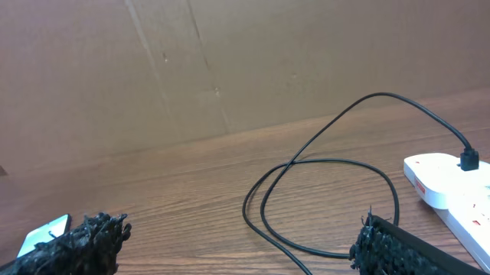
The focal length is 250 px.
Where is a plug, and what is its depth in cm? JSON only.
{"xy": [470, 157], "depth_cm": 25.5}
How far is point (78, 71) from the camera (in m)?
0.649
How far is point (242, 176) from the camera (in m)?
0.472
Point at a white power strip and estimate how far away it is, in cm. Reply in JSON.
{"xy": [453, 189], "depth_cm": 25.6}
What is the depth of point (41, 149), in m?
0.786
